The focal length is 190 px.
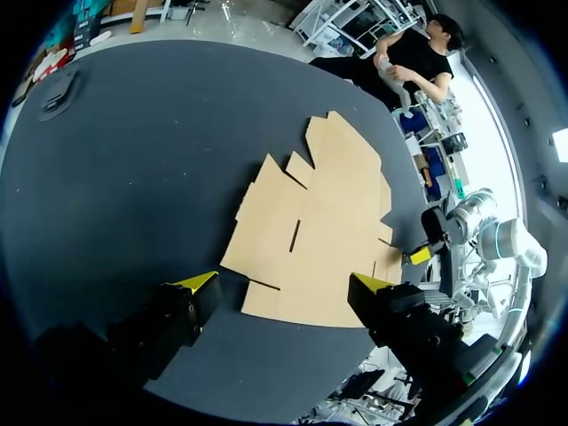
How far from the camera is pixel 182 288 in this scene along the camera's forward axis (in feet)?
0.24

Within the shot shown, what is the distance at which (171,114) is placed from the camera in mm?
176

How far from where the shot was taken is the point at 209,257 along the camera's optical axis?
0.17 m

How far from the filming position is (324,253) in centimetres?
25.2

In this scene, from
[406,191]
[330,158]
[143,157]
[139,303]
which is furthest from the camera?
[406,191]

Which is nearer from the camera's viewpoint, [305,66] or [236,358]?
[236,358]

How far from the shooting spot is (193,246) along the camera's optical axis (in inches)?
6.51

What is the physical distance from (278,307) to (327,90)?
44.9 centimetres

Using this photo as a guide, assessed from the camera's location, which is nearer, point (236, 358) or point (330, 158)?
point (236, 358)

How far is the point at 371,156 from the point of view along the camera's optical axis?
0.40m

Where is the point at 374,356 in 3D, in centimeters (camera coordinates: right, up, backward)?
(94.5, -157.8, -136.8)

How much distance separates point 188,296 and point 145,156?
164 mm

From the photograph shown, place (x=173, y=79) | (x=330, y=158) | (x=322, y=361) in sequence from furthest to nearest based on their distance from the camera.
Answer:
1. (x=330, y=158)
2. (x=322, y=361)
3. (x=173, y=79)

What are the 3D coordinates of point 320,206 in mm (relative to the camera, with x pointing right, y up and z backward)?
(51, 4, -267)

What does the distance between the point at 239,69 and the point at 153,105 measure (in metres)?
0.16

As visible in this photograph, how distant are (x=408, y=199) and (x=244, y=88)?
53.5cm

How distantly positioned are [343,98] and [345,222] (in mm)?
334

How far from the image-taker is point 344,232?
285 millimetres

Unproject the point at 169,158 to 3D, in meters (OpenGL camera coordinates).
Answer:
(-0.124, 0.054, -0.169)

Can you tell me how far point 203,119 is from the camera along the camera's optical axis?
199 mm

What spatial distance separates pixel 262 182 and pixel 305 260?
11.2 centimetres

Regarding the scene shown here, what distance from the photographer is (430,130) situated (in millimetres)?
2870
